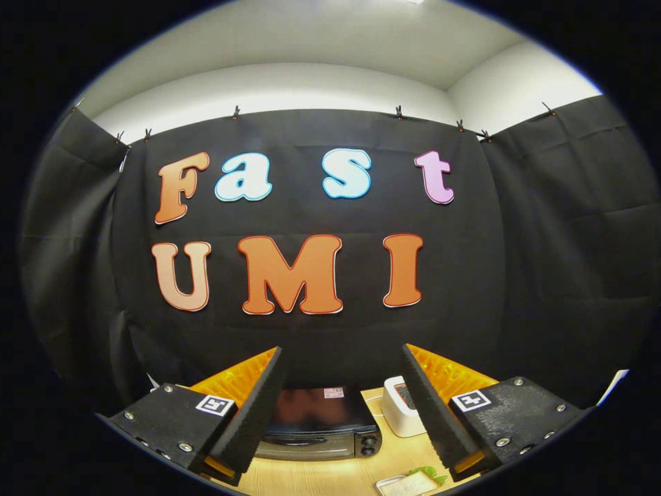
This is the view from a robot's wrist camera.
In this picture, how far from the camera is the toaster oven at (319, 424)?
Approximately 0.323m

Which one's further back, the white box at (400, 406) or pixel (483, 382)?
The white box at (400, 406)

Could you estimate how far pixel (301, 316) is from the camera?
Approximately 0.742m

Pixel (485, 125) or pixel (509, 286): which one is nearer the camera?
Pixel (509, 286)

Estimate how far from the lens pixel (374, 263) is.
Approximately 0.798m

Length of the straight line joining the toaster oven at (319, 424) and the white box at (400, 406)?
Approximately 0.209m

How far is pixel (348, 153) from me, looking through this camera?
Approximately 0.862m

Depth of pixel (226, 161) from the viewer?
Approximately 0.805m

